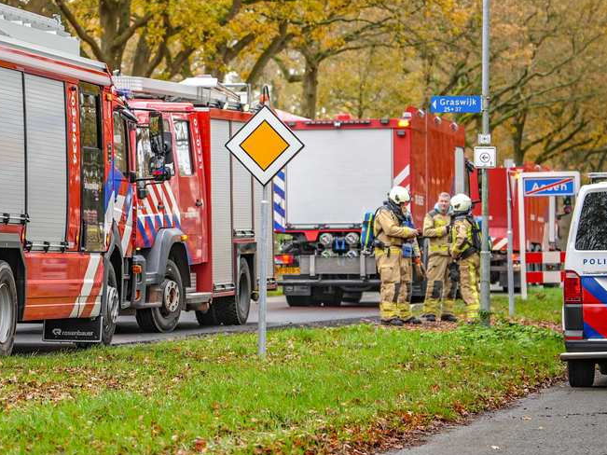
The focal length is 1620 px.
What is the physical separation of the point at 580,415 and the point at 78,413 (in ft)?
14.5

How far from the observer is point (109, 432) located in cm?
1005

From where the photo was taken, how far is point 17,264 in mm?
16280

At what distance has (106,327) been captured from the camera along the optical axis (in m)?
18.4

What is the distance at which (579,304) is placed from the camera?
15189mm

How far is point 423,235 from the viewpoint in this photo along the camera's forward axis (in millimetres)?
23674

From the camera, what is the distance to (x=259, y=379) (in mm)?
13605

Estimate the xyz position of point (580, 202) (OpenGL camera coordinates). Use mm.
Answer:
(2591, 237, -15412)

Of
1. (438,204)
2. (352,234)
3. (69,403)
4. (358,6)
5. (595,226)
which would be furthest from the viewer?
(358,6)

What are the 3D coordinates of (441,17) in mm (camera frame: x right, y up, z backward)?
(3748, 5717, -44119)

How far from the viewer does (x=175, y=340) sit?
18.7m

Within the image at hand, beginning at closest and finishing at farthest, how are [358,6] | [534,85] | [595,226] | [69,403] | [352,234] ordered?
[69,403] → [595,226] → [352,234] → [358,6] → [534,85]

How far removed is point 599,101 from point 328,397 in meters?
48.2

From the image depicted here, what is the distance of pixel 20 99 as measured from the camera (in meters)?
16.1

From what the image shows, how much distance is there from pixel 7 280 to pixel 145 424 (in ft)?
19.1

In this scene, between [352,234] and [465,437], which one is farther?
[352,234]

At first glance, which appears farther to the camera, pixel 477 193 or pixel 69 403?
pixel 477 193

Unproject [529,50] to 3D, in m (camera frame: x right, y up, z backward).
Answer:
(7.22, 5.67, -52.31)

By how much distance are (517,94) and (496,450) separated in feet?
155

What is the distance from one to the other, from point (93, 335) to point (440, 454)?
8145 mm

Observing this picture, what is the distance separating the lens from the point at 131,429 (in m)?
10.2

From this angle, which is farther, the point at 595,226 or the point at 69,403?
the point at 595,226

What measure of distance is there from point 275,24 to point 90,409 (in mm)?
26481
